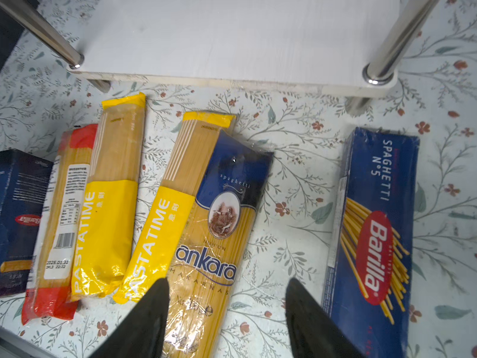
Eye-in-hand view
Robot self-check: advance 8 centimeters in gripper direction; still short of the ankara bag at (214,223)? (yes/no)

yes

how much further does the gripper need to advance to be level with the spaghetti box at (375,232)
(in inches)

around 4 inches

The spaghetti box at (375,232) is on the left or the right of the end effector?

right

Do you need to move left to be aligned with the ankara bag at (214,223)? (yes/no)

yes

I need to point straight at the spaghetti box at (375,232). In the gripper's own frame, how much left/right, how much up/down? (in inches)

right by 6 inches, down by 2 inches

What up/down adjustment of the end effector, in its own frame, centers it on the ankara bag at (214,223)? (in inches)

down by 3 inches

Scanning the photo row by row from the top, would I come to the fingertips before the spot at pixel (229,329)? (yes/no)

yes

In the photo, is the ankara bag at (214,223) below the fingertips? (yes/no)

no

